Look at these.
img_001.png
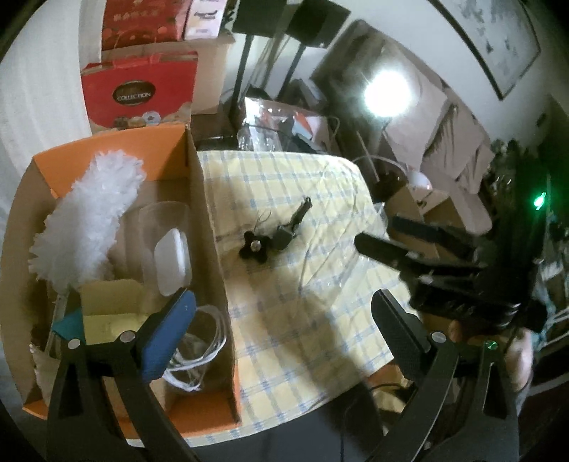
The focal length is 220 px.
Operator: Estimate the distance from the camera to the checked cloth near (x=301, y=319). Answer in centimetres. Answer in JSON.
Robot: {"answer_cm": 27}
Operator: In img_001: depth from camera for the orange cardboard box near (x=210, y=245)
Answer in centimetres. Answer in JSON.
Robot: {"answer_cm": 19}
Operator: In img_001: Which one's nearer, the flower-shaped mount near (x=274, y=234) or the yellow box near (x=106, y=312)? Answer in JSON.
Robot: {"answer": "yellow box"}
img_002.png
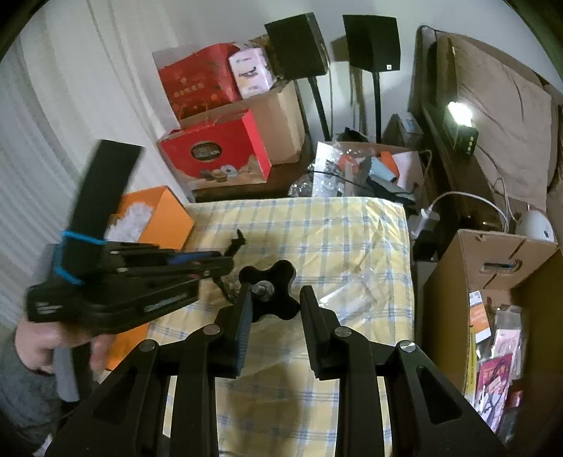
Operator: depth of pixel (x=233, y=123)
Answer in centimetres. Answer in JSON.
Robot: {"answer_cm": 55}
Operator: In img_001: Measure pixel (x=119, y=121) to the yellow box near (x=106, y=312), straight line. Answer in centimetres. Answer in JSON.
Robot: {"answer_cm": 52}
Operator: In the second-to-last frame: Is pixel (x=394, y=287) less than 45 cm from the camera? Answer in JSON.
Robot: {"answer": true}
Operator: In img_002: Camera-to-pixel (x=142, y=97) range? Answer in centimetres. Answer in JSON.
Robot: {"answer_cm": 52}
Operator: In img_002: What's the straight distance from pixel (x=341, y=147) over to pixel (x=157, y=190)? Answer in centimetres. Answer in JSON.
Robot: {"answer_cm": 56}
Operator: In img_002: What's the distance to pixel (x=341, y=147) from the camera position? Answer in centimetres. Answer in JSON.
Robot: {"answer_cm": 64}
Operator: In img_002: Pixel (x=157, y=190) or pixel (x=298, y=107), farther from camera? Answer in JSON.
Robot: {"answer": "pixel (x=298, y=107)"}
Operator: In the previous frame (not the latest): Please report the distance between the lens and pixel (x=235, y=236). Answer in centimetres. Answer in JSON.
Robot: {"answer_cm": 29}
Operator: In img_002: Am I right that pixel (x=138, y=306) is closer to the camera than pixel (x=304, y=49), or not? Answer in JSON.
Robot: {"answer": true}
